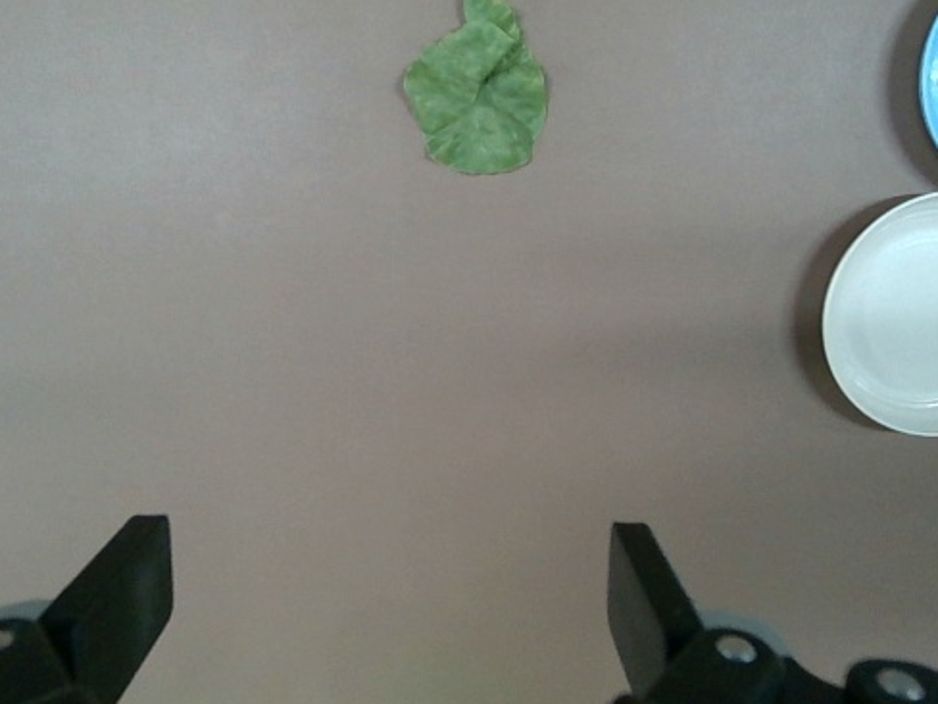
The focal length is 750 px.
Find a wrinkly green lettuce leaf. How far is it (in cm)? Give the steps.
Pixel: (477, 91)
Opposite edges: (410, 101), (531, 56)
Size in the image = √((531 − 410)² + (101 − 56)²) = 129 px
Actual size ≈ 9.9 cm
Depth = focal length × actual size ÷ size in the image = 750 × 9.9 ÷ 129 = 57.6 cm
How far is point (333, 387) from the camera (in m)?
0.62
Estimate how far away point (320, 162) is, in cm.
59.1
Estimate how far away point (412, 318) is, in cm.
61.0
